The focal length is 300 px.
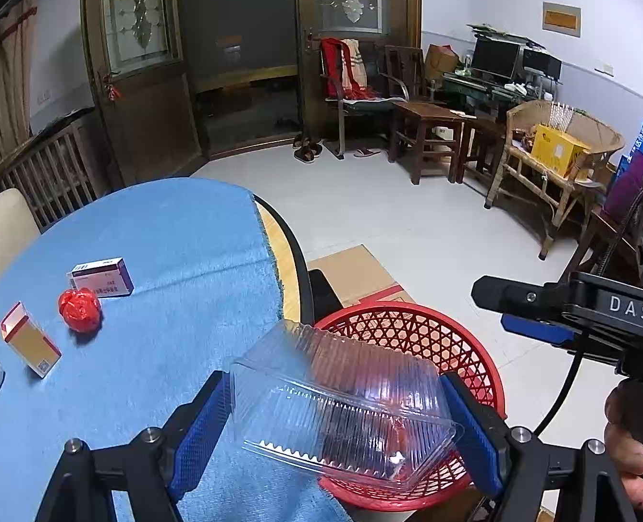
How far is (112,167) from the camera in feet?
5.05

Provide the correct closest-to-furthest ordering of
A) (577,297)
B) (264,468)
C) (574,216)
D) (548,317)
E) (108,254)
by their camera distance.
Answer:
(577,297) → (548,317) → (264,468) → (108,254) → (574,216)

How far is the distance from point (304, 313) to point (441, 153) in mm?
1832

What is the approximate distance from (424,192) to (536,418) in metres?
1.42

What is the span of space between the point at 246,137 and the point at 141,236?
250.4 centimetres

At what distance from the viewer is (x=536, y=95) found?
1403 mm

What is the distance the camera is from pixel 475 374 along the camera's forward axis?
29.2 cm

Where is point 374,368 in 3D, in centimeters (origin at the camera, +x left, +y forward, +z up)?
(-2.0, 10.6, -4.1)

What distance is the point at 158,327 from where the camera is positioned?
28.5 cm

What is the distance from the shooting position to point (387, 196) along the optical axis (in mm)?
1710

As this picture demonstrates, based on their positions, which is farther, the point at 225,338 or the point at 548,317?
the point at 225,338

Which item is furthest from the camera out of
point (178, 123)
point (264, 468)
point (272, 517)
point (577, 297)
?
point (178, 123)

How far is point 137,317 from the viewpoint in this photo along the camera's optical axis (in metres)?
0.30

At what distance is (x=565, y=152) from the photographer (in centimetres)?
101.5

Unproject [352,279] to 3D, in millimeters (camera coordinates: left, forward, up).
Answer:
(-62, 576, -36)

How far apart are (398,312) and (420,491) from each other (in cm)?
21.6

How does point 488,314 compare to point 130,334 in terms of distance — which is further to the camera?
point 488,314

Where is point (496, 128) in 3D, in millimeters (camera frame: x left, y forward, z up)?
(-1073, 1490, 870)

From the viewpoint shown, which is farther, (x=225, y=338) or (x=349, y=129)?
(x=349, y=129)

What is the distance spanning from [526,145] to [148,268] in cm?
180.3

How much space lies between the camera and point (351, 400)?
0.281 feet

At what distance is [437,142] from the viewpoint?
168.8cm

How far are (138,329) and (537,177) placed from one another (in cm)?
177.4
